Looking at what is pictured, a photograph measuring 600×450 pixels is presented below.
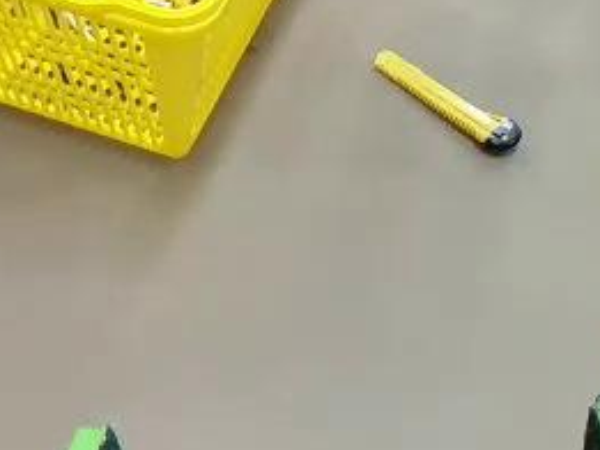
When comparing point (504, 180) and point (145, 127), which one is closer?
point (145, 127)

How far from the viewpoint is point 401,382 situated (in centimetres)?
55.7

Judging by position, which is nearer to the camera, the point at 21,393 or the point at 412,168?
the point at 21,393

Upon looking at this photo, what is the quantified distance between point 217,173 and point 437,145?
18.0 cm

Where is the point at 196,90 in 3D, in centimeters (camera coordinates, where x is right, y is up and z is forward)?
(-7.1, 9.2, 56.3)

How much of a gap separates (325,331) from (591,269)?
0.215 m

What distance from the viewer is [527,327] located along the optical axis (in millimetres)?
584

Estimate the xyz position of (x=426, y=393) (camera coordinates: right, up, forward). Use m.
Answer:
(0.085, -0.115, 0.553)

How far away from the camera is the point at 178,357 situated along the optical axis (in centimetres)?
55.5

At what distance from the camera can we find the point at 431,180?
0.649 meters

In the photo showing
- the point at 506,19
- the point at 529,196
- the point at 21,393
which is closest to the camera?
the point at 21,393

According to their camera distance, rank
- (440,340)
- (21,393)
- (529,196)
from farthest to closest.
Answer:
1. (529,196)
2. (440,340)
3. (21,393)

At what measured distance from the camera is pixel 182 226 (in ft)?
2.001

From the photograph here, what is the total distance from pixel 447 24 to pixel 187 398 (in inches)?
16.58

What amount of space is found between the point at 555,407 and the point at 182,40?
350 mm

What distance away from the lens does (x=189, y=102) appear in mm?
562

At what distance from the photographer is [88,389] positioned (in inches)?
21.14

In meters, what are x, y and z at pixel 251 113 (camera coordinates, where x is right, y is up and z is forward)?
(-0.040, 0.090, 0.671)

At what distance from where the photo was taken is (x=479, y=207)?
63.8 centimetres

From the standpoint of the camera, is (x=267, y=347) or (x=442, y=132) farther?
(x=442, y=132)

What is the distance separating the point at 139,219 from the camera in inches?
24.02

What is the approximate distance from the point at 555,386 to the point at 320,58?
340 mm

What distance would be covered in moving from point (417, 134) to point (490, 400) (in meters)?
0.232
